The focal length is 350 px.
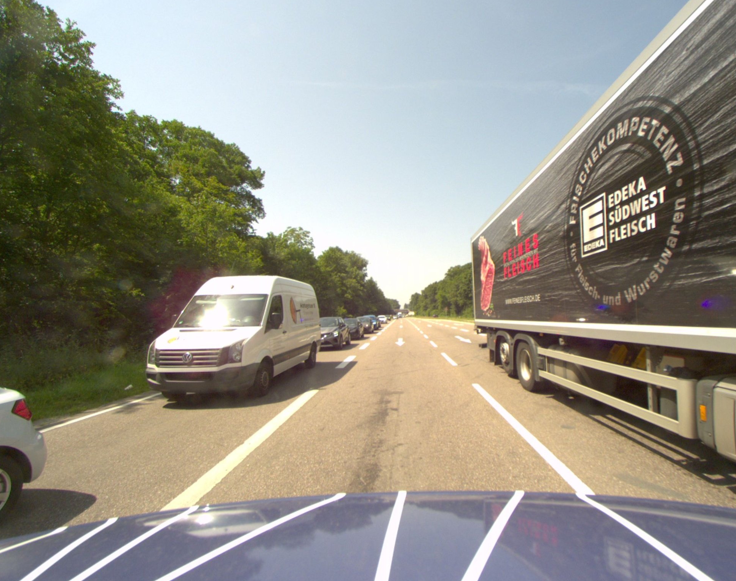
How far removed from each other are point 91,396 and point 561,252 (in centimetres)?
940

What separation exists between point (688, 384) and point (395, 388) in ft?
17.5

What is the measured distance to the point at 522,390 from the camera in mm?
6240

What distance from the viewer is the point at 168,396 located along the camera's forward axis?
612 centimetres

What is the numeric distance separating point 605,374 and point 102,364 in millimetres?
11855

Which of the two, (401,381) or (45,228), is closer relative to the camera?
(401,381)

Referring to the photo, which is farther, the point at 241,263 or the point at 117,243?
the point at 241,263

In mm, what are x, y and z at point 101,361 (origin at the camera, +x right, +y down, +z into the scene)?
(-6903, 1906, 9779)

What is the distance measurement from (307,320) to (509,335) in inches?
230

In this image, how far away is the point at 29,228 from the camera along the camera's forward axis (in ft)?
53.3

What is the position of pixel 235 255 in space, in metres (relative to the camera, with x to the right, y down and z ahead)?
(-11.57, -2.97, 32.83)

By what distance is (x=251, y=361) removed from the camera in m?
6.59

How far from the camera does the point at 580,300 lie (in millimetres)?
3868

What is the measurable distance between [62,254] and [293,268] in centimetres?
2484

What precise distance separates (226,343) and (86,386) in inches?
191

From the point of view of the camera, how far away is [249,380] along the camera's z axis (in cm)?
647

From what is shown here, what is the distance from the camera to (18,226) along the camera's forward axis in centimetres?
1556

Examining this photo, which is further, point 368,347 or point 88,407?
point 368,347

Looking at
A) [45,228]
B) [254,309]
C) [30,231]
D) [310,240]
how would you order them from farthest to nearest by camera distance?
[310,240] → [30,231] → [45,228] → [254,309]

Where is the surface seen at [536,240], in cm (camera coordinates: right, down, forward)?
(267, -78, 525)

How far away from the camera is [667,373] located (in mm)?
3284

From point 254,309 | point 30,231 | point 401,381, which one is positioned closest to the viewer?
point 401,381

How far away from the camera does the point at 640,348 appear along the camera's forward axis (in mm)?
3034
